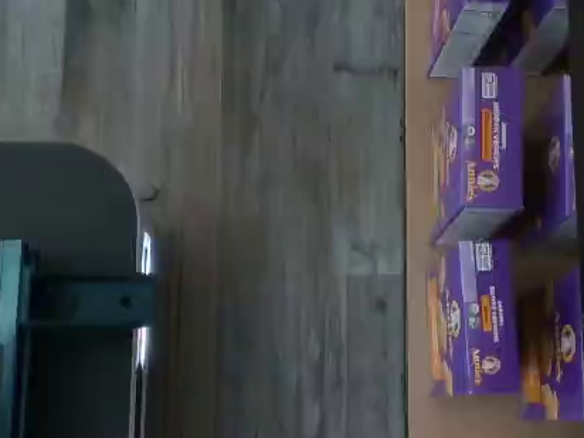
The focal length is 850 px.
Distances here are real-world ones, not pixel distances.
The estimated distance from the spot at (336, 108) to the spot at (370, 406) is 0.367 m.
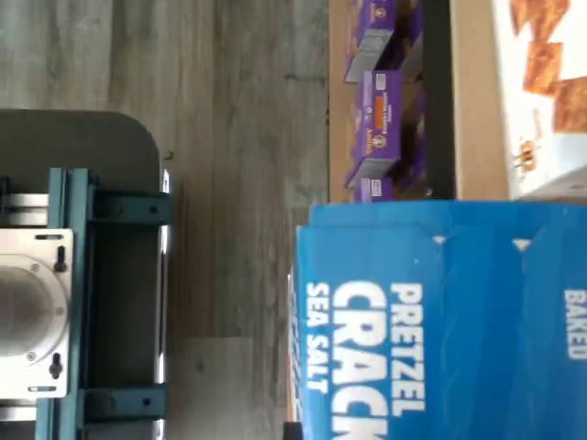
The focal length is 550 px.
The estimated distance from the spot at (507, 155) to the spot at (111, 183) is 0.523 m.
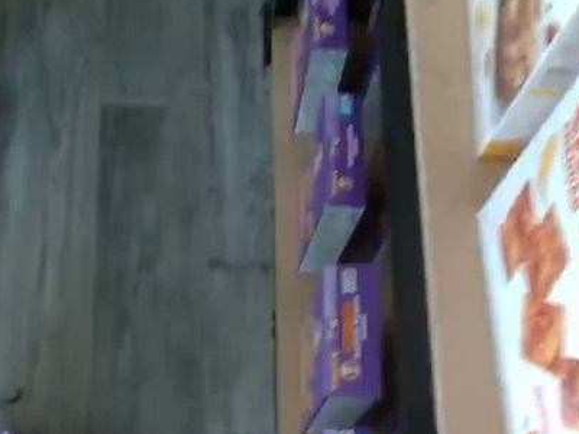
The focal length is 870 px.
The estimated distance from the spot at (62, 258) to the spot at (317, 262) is 0.335 m.
